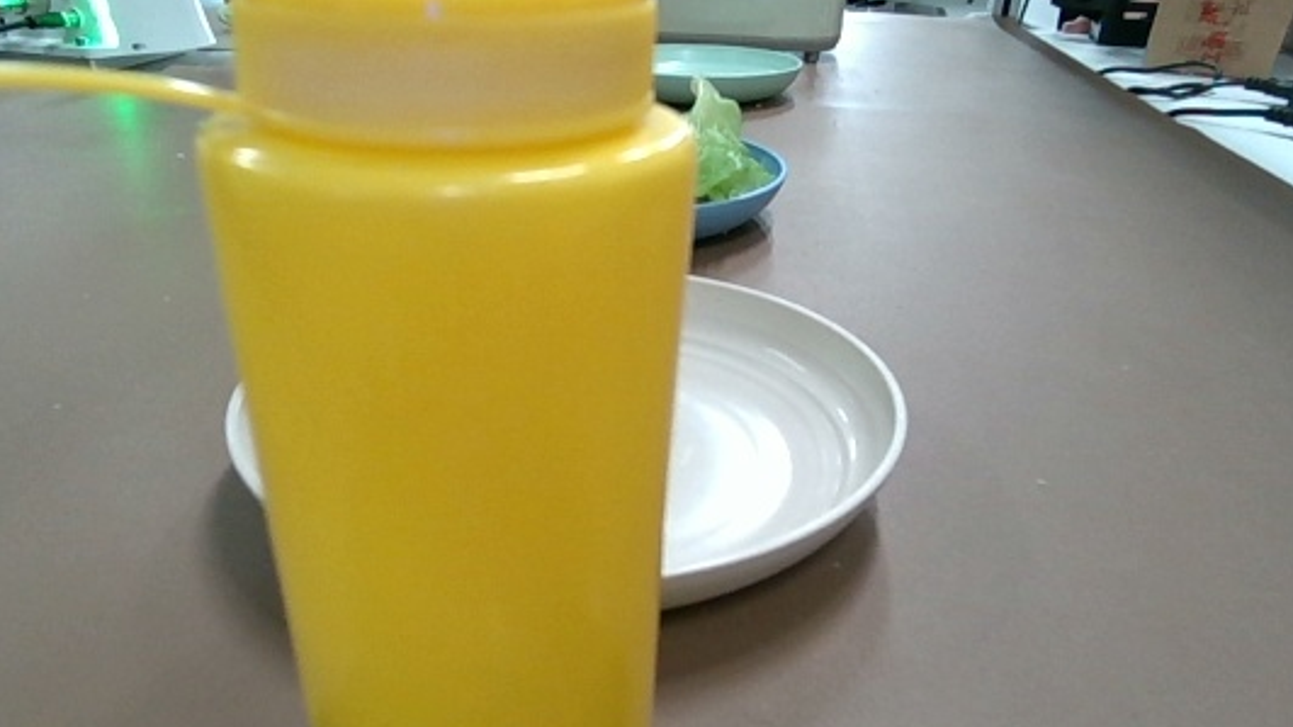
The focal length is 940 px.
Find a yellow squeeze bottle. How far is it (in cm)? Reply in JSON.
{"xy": [448, 178], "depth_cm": 7.5}
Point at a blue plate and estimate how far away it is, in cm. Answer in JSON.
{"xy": [713, 215], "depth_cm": 45.6}
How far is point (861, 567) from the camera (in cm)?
25.2
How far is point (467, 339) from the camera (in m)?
0.081
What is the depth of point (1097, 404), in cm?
33.7
